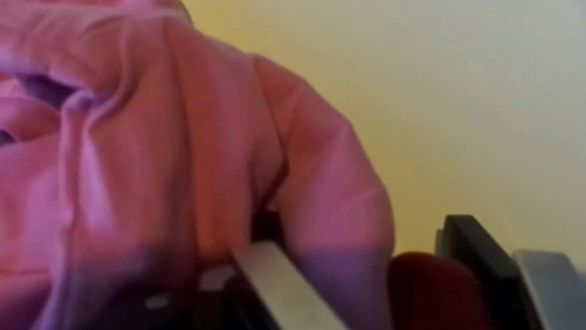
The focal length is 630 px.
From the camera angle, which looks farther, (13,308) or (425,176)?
(425,176)

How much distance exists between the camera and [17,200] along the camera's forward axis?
0.128 m

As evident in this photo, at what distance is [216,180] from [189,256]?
0.053 feet

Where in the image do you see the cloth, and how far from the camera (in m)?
(126,153), 0.119 m

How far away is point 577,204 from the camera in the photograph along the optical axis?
0.183 metres

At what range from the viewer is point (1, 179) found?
5.12 inches

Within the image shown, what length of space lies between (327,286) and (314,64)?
0.074 metres

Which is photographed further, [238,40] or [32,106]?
[238,40]

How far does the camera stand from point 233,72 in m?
0.133

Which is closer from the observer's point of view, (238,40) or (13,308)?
(13,308)

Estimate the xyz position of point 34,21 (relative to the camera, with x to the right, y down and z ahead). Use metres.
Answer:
(-0.055, -0.031, 0.131)

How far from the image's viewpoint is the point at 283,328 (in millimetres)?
99

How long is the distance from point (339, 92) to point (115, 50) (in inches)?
2.86

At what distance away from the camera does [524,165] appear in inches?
7.15

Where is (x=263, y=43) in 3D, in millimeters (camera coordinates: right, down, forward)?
(-9, -34, 178)

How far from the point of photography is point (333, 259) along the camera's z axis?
12.7cm

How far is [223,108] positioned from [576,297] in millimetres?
77

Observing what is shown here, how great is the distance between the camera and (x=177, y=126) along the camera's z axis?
12.5 cm
